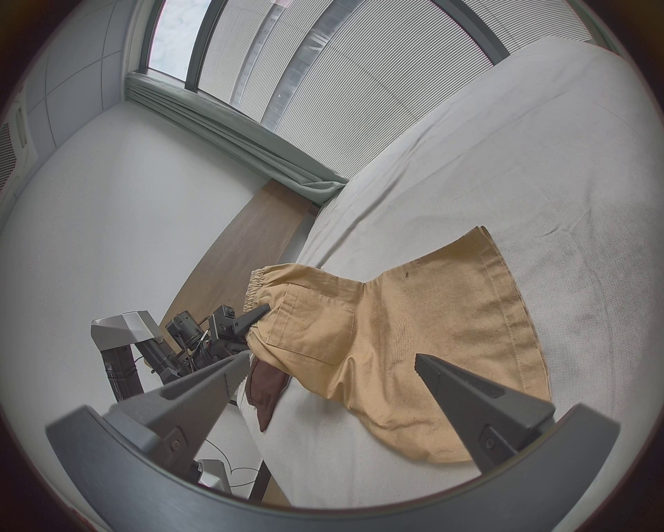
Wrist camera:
Q1. In this picture, how far from the camera is the spot at column 174, row 309? Answer in a sentence.
A1. The depth of the spot at column 174, row 309 is 27.9 inches.

Q2. I need the depth offset of the spot at column 293, row 206 relative to the spot at column 218, row 274, please. Answer in a sentence.
A2. Relative to the camera, the spot at column 293, row 206 is deeper than the spot at column 218, row 274 by 17.2 inches.

Q3. What's the depth of the spot at column 330, row 228 in this frame? Answer in a sentence.
A3. The camera sees the spot at column 330, row 228 at a depth of 34.3 inches.

Q4. how far the spot at column 293, row 206 from the spot at column 330, row 228
Answer in a sentence.
A4. The distance separating the spot at column 293, row 206 and the spot at column 330, row 228 is roughly 23.8 inches.

Q5. What depth would a depth sensor at the camera report for the spot at column 206, row 281? Answer in a sentence.
A5. The distance between the camera and the spot at column 206, row 281 comes out to 33.2 inches.

Q6. What's the range from the camera to the spot at column 184, row 165? Answer in a sentence.
A6. The spot at column 184, row 165 has a depth from the camera of 38.5 inches.

